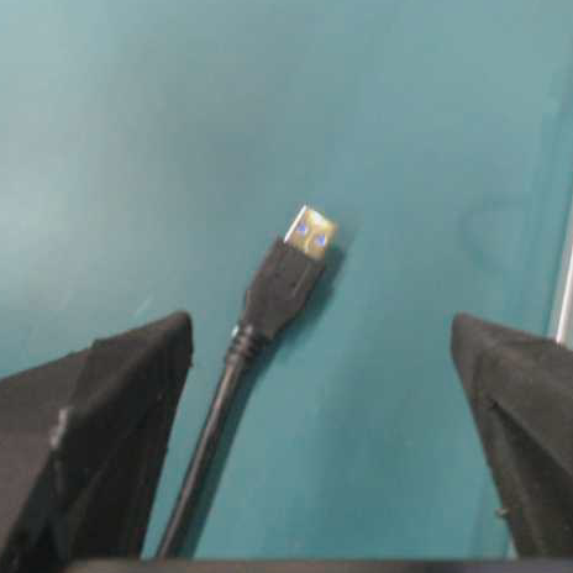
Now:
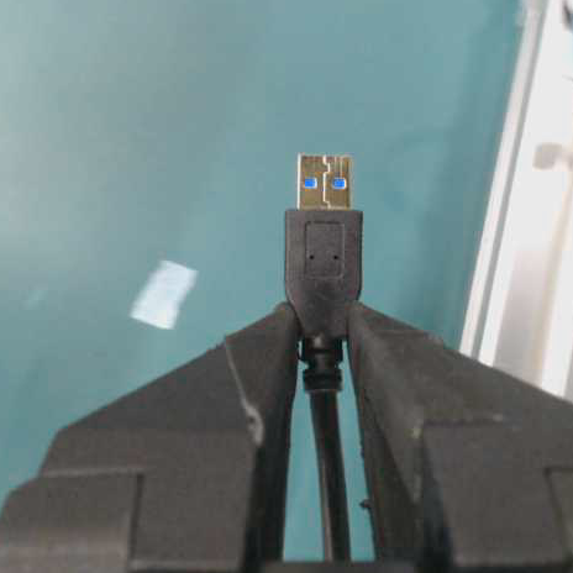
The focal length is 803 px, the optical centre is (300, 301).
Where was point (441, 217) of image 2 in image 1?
[519, 273]
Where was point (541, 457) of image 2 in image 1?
on the gripper
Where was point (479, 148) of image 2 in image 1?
[553, 217]
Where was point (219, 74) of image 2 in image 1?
[321, 136]
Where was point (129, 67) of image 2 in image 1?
[242, 123]
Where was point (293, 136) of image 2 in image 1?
[385, 192]
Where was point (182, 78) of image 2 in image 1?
[288, 136]
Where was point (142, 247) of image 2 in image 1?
[243, 274]
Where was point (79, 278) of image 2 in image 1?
[183, 296]
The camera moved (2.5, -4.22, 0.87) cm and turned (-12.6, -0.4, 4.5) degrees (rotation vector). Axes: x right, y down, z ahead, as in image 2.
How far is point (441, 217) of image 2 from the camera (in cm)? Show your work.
In image 1: (519, 273)
Lens distortion: small
Without the rotation = (519, 273) rotated by (12.6, 0.4, -4.5) degrees = (523, 74)
Shift in y = 74 - 217 = -143 px
Pixels from centre = 74 - 301 = -227 px
Depth = (focal length · move down - pixels from centre · move ahead) / shift = (803 · (-4.22) - (-227) · 0.87) / (-143) = (-3388.66 - (-197.49)) / (-143) = -3191.17 / (-143) = 22.3 cm
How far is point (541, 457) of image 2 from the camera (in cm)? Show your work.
In image 1: it moves with the camera, so can't triangulate
Estimated depth ≈ 7.6 cm
